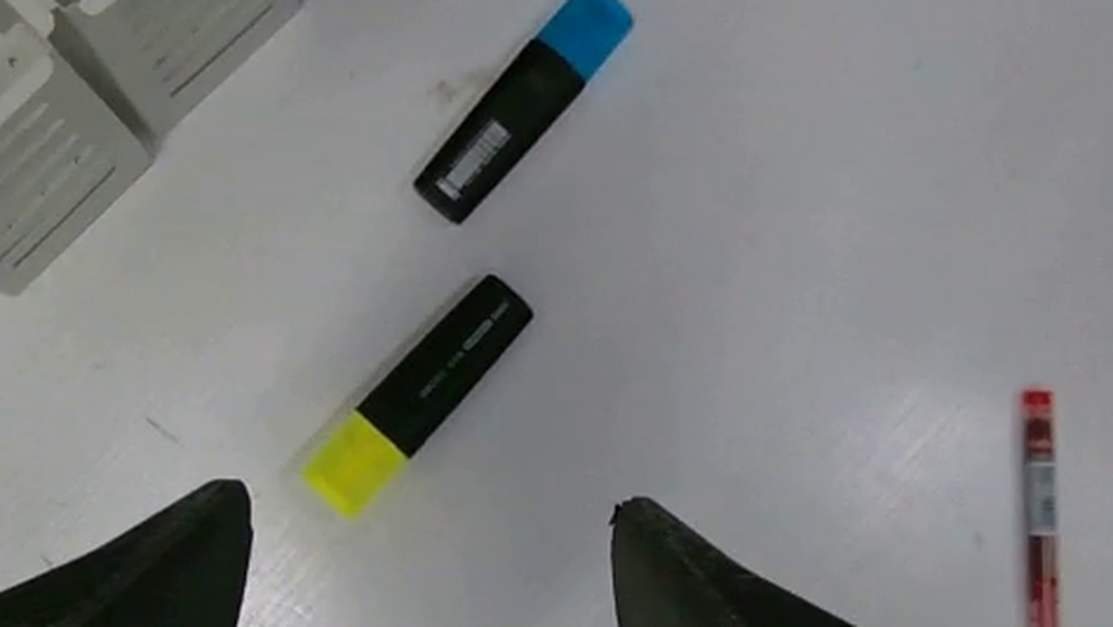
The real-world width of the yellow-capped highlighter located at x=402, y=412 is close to 26 mm.
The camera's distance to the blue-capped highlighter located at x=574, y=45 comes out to 347 mm.
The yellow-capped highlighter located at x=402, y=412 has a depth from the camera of 338 mm.
